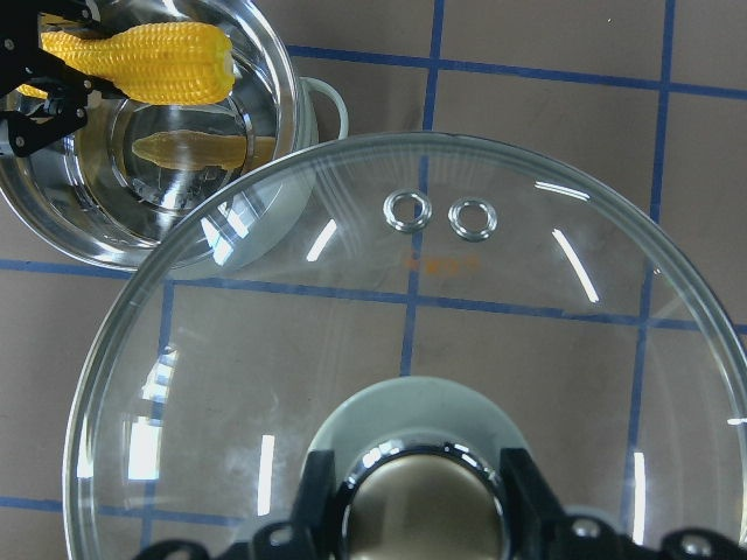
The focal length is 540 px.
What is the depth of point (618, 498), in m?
0.474
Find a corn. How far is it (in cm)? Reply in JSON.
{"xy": [175, 63], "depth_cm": 35.9}
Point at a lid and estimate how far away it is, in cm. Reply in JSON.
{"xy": [522, 349], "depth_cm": 53.7}
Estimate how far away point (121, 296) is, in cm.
21.1
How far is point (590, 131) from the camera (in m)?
0.539
